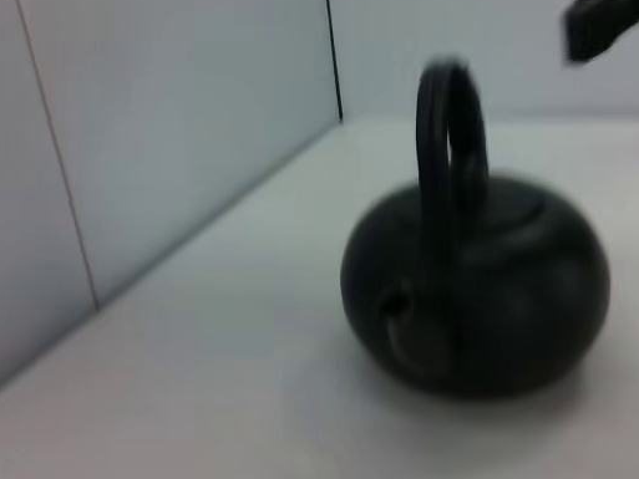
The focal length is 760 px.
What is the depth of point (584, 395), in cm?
37.3
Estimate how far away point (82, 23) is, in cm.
51.2
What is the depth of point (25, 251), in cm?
48.7
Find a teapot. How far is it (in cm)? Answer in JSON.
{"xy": [476, 299], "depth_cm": 33.7}
